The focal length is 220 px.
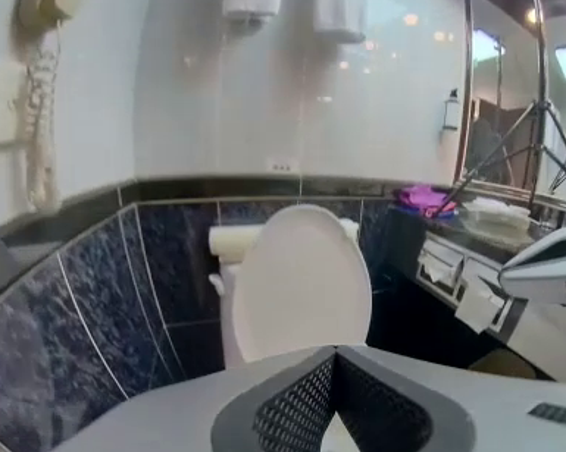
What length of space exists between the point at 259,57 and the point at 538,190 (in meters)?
1.138

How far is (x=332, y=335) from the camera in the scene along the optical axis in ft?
1.747

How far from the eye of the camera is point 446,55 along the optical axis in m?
0.610

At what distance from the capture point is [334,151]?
0.658 metres

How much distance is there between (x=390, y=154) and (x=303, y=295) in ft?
1.842

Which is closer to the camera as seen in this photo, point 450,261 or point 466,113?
point 450,261

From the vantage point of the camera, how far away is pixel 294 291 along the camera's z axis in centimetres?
51.0

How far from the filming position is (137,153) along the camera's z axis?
553 millimetres

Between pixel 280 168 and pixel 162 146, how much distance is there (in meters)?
0.325

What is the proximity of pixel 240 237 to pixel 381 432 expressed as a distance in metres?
0.563

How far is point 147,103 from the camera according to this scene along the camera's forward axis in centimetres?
52.1

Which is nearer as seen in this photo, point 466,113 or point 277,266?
point 277,266

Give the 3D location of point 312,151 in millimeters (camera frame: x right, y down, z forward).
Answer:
(83, -224, 646)

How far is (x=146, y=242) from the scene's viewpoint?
0.624 meters

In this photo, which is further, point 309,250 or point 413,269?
point 413,269

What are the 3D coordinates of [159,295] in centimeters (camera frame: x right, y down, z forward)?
(-40.0, 21.6, 67.5)

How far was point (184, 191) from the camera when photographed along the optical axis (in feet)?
1.991

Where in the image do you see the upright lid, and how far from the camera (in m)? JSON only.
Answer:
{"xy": [302, 282], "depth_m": 0.513}
